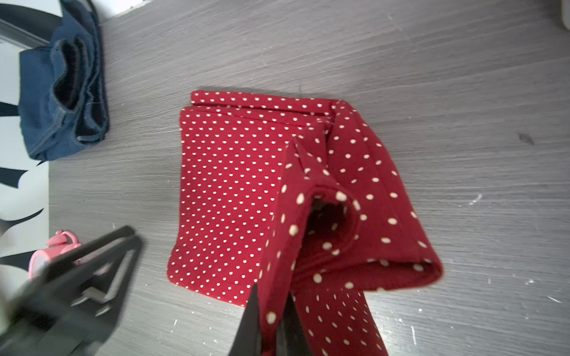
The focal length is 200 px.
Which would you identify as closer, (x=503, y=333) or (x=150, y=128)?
(x=503, y=333)

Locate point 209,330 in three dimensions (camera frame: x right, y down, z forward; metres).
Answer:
(-0.110, 0.209, 0.285)

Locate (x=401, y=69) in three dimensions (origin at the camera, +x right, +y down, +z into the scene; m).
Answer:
(0.119, -0.104, 0.215)

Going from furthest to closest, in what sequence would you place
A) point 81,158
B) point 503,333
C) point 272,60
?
1. point 81,158
2. point 272,60
3. point 503,333

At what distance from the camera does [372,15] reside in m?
0.23

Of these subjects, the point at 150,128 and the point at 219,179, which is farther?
the point at 150,128

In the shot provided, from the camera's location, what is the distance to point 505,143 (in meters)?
0.19

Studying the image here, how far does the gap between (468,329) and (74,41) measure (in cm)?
70.4

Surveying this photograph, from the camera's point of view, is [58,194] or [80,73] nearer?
[80,73]

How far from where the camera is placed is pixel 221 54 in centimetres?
28.7

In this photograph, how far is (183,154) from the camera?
0.29m

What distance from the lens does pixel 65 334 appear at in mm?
154

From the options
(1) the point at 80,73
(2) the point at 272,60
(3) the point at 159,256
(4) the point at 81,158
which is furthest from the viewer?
(4) the point at 81,158

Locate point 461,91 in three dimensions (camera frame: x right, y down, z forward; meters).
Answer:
(0.164, -0.076, 0.199)

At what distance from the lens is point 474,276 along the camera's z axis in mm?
193

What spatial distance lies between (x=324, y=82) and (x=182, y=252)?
0.936ft

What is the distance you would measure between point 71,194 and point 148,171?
0.25m

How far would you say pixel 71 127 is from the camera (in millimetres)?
345

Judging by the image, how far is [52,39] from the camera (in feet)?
1.27

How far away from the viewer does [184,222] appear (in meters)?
0.29

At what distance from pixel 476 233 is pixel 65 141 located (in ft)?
2.10

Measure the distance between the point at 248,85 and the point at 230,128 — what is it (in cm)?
6.3

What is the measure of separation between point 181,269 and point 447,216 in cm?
32.3
